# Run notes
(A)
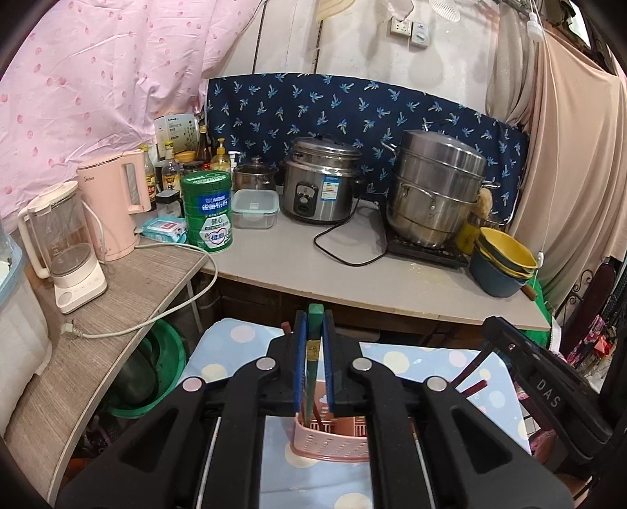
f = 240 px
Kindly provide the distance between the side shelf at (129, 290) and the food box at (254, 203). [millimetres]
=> 451 mm
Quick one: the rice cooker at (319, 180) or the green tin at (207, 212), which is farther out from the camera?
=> the rice cooker
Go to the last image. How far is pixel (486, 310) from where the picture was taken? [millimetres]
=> 530 mm
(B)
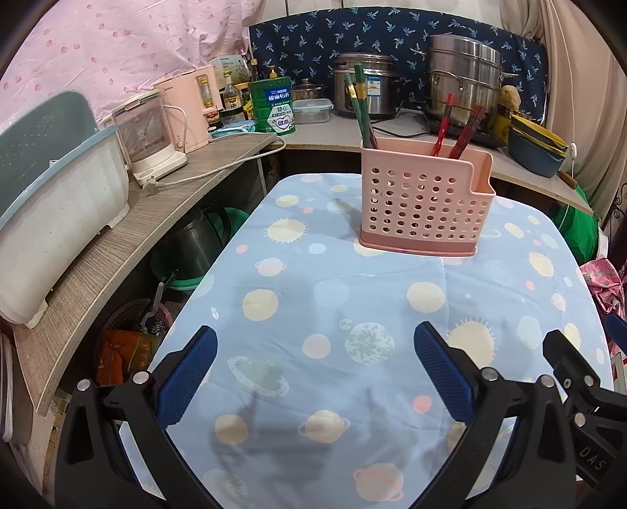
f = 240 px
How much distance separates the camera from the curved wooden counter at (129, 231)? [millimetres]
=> 327 mm
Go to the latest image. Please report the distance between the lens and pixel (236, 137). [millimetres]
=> 635 mm
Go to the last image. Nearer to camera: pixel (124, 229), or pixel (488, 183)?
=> pixel (488, 183)
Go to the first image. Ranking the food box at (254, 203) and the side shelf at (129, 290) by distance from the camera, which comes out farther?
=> the food box
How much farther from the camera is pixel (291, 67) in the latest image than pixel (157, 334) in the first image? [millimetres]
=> 403 mm
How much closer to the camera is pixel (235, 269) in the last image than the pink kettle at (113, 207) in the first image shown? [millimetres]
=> 67 mm
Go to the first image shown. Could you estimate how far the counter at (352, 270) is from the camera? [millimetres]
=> 611 mm
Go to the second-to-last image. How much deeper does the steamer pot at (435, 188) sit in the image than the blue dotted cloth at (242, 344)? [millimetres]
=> 147 mm
